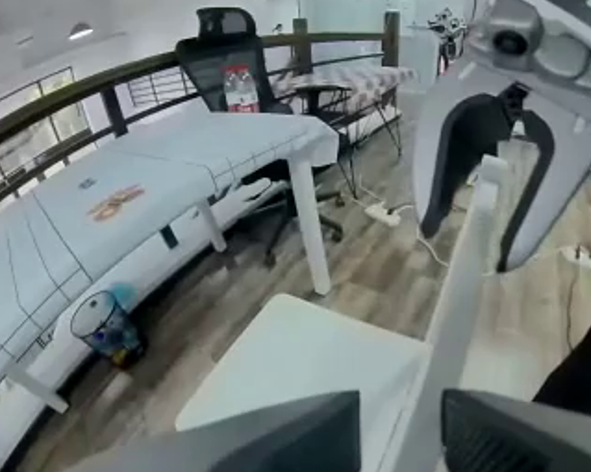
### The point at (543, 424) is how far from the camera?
Approx. 0.04m.

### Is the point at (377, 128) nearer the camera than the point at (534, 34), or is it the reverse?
The point at (534, 34).

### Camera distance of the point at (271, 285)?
Approx. 1.32m.

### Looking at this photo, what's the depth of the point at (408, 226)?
Approx. 1.48m.

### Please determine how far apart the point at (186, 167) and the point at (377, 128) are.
Approx. 2.68m.

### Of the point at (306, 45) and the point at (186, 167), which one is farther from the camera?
The point at (306, 45).

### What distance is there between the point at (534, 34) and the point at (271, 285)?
Approx. 1.30m.

